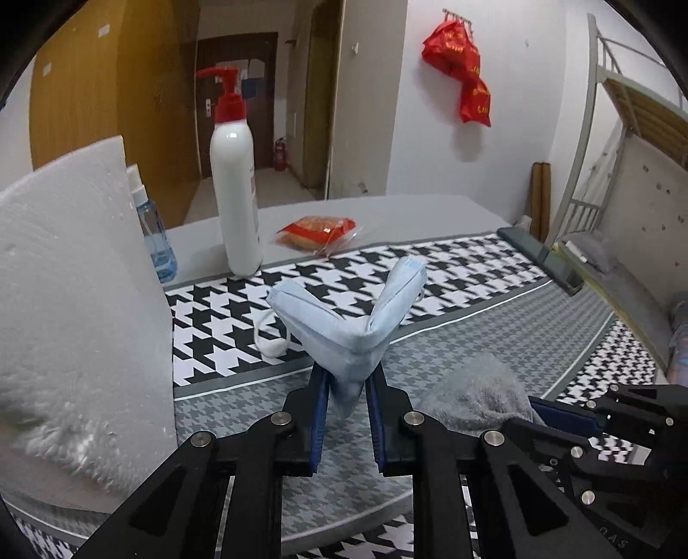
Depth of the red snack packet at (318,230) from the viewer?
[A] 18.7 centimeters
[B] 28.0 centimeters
[B]
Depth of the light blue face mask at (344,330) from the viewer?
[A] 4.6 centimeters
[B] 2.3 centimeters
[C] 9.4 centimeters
[C]
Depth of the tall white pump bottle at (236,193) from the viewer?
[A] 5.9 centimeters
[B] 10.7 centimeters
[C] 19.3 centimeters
[C]
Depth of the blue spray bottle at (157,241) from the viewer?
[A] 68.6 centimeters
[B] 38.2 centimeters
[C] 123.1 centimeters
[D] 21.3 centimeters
[D]
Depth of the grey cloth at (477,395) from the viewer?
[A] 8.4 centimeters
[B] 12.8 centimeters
[B]
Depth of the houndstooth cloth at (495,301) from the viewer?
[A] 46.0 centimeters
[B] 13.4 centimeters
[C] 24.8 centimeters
[C]
